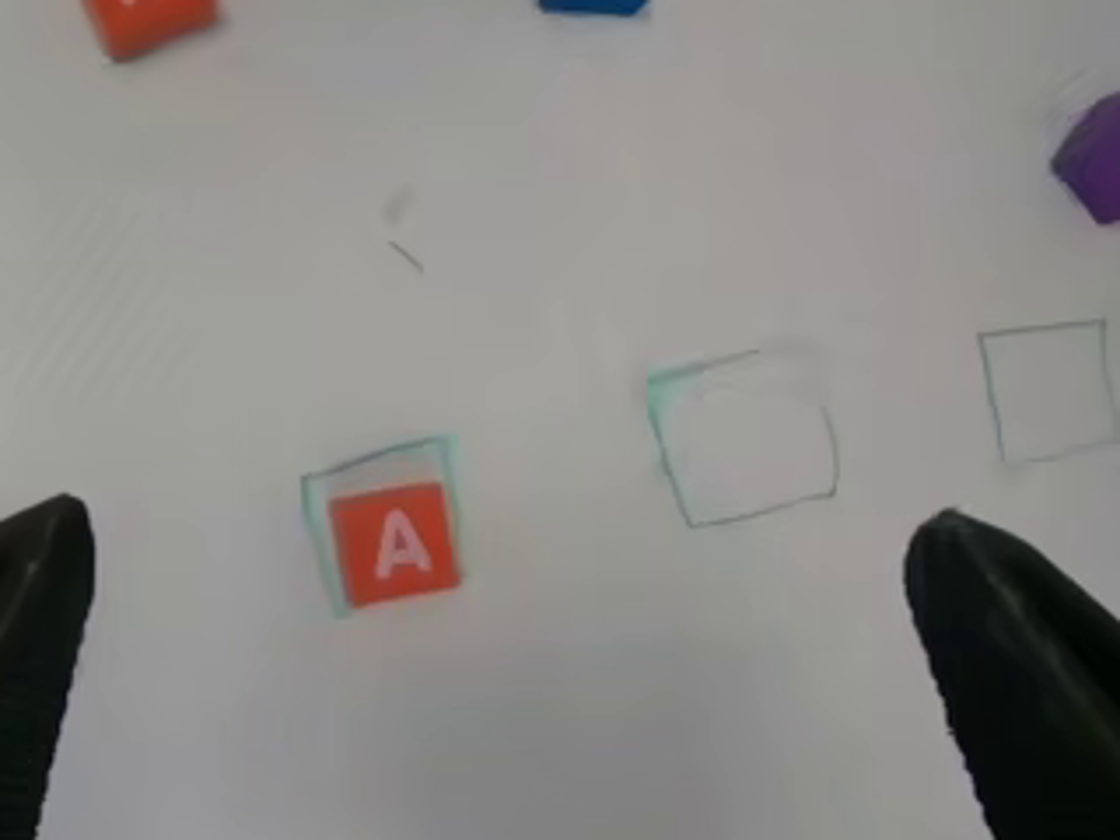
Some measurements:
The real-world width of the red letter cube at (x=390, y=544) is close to 3.1cm.
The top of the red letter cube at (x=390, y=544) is 1.5cm above the table.
